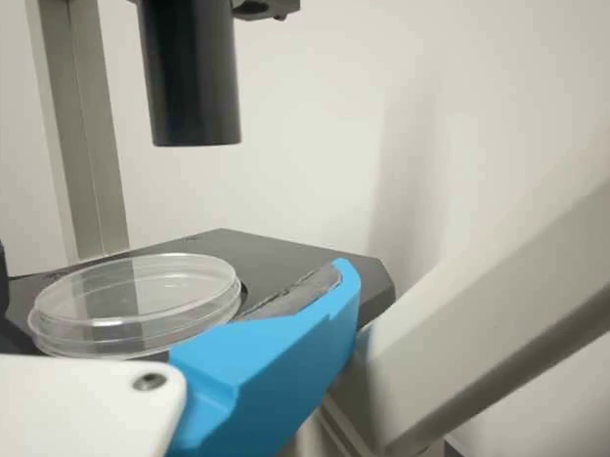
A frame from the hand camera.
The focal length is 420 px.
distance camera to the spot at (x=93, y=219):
315 millimeters.
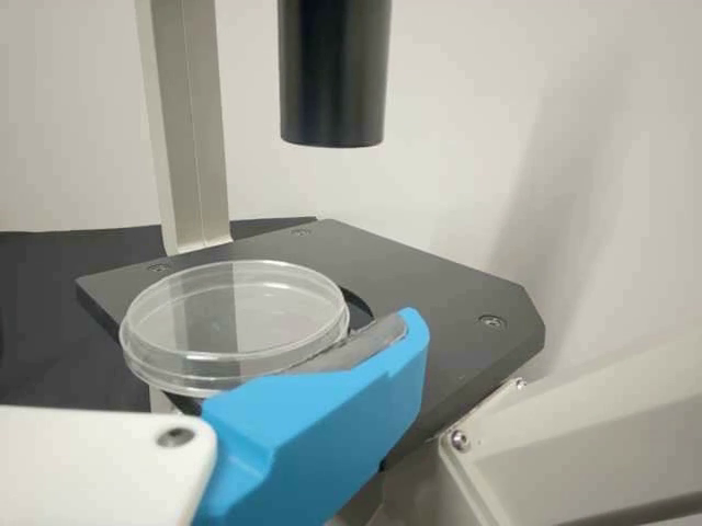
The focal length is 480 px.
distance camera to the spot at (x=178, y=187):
312 millimeters.
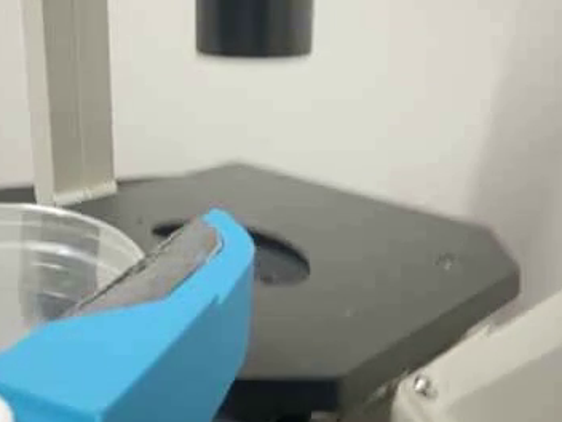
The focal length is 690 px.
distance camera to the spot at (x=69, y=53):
361 millimeters.
